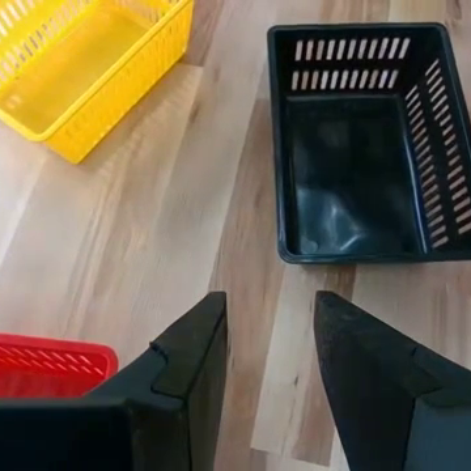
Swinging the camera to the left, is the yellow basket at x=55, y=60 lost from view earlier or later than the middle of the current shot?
Later.

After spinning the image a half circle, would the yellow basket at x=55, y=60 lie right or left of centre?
Right.

